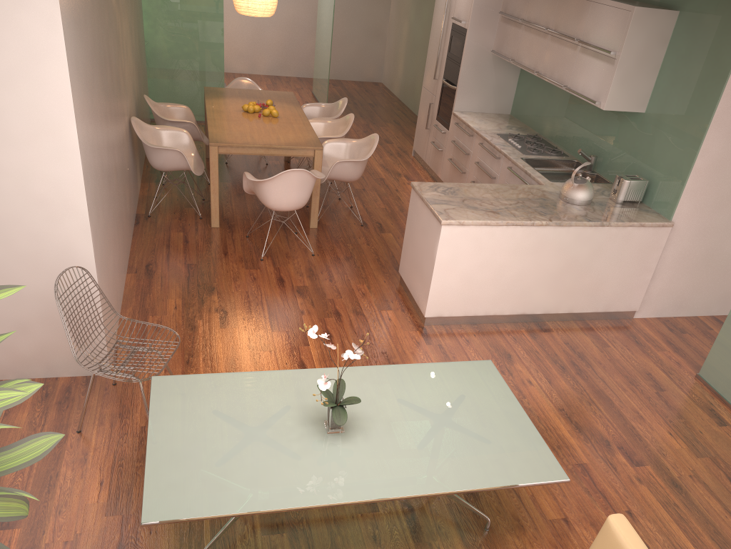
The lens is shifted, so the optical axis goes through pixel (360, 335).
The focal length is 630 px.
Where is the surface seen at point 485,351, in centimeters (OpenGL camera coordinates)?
(93, -12, -473)

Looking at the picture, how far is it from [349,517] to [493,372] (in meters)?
1.12

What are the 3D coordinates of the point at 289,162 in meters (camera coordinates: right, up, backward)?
(-0.88, 2.14, -7.80)

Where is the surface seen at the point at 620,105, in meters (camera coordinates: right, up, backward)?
(2.09, 1.85, -5.06)

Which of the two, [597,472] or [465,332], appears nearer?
[597,472]

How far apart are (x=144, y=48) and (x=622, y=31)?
19.2 feet

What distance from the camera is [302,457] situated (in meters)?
2.82

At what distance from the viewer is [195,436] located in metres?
2.85

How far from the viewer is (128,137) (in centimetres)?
562

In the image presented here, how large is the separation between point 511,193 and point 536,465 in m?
2.77

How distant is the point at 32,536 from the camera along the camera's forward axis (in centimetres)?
298

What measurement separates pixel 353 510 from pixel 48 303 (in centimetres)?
213

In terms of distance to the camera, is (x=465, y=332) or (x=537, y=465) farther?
(x=465, y=332)

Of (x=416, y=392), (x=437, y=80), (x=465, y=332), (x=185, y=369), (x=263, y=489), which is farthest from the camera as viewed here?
(x=437, y=80)

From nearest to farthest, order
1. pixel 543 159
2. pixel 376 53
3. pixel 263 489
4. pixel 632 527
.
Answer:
pixel 632 527, pixel 263 489, pixel 543 159, pixel 376 53

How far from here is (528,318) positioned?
16.9ft

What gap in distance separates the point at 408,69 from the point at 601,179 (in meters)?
6.13

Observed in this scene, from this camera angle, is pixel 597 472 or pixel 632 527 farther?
pixel 597 472

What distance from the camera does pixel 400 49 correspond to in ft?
36.6

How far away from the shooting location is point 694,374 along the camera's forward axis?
477cm

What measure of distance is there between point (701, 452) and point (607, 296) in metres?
1.58

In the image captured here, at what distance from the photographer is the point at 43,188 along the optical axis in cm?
330

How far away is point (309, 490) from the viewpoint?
2.66 meters
